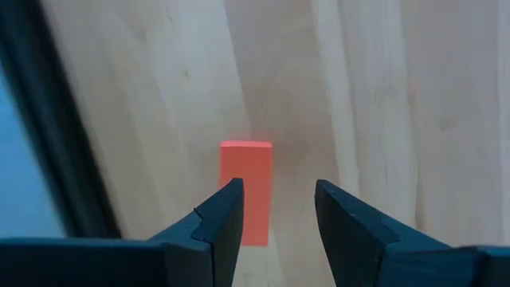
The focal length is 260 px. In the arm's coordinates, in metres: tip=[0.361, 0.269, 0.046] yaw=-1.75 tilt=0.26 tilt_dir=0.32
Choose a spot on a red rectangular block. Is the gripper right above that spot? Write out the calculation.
Red rectangular block: at (245, 158)
Spot straight below the gripper: (284, 168)
Gap right in the picture ≈ -0.021 m
Gap up in the picture ≈ 0.008 m
Picture right, in the arm's axes = (cos(yaw), sin(yaw)) = (cos(-1.75), sin(-1.75)) = (-0.178, -0.984)
Picture up, in the arm's axes = (-sin(yaw), cos(yaw)) = (0.984, -0.178)
Move = gap right × picture right + gap up × picture up = -0.021 × (-0.178, -0.984) + 0.008 × (0.984, -0.178) = (0.012, 0.019) m
Goal = tip + move = (0.361, 0.269) + (0.012, 0.019) = (0.373, 0.288) m
Distance to move = √(0.012² + 0.019²) = 0.022 m
Lined up (within 0.02 m)? 0.022 ≥ 0.02, so no
